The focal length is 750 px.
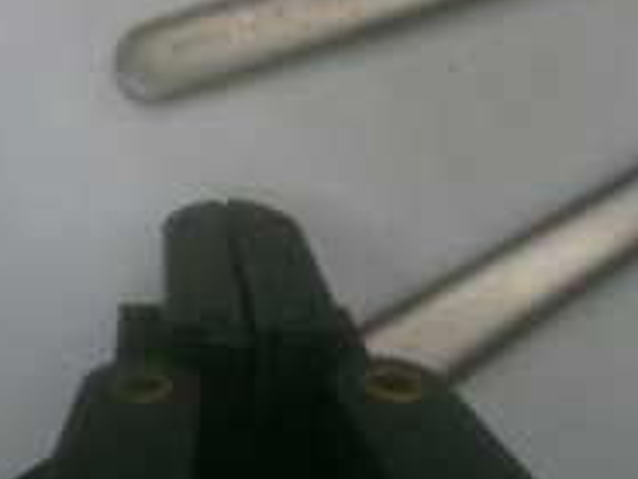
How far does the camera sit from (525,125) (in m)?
0.120

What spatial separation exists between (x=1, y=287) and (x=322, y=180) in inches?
2.04

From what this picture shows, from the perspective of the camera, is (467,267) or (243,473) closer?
(243,473)

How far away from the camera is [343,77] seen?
0.390 ft

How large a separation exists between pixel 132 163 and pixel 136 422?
6.0cm

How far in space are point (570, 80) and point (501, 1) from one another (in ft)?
0.052

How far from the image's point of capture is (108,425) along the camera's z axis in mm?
61

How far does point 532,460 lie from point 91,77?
0.086 m

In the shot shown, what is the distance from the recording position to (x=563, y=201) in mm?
119

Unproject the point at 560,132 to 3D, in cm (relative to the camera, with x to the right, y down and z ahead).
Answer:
(3.5, -1.6, 12.0)

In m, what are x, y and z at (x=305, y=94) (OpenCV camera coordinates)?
(-0.003, -0.022, 0.118)

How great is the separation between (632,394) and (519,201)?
0.030 meters

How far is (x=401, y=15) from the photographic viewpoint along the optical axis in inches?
4.76

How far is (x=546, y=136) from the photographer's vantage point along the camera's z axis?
0.120 meters

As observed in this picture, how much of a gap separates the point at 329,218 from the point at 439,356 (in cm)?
2.5

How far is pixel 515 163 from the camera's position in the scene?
0.390 ft

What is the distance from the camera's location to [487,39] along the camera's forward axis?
12.2 centimetres

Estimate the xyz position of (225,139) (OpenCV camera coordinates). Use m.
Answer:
(-0.015, -0.015, 0.116)

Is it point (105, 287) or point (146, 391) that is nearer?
point (146, 391)

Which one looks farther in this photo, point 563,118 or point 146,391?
point 563,118

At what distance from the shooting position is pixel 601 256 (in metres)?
0.118
